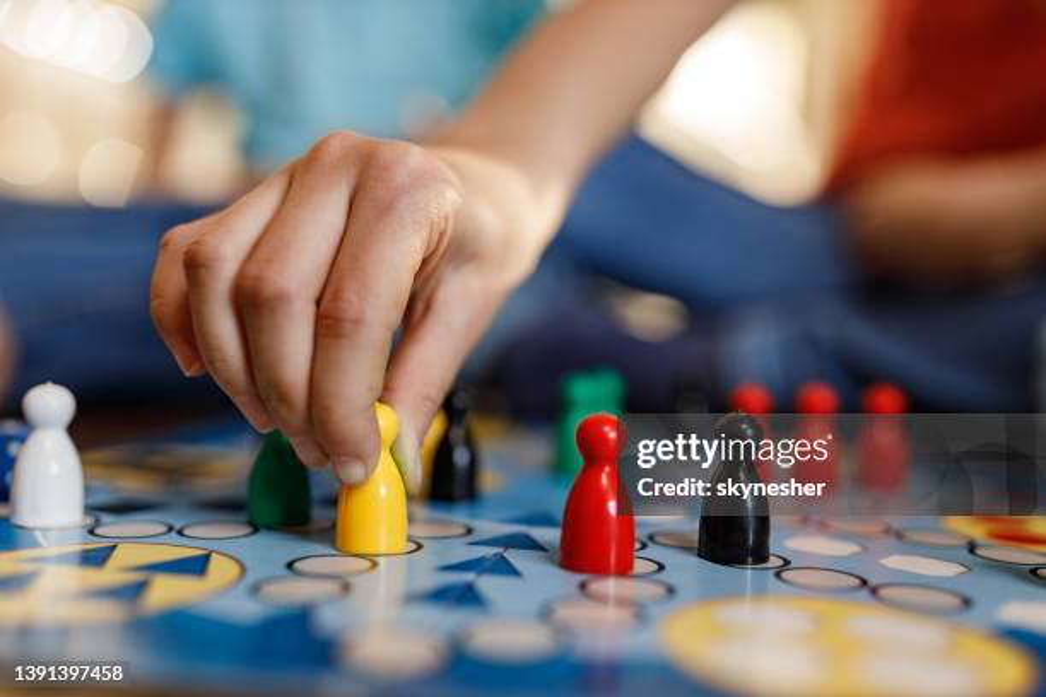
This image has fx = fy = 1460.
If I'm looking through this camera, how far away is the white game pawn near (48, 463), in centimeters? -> 25.9 centimeters
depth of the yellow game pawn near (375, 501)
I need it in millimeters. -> 244 millimeters
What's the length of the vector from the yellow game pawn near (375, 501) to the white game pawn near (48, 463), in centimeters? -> 6.1 centimeters
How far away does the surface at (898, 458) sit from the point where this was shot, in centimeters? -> 31.9 centimeters
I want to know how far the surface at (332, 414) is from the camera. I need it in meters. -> 0.232 meters
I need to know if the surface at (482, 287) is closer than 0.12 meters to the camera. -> No
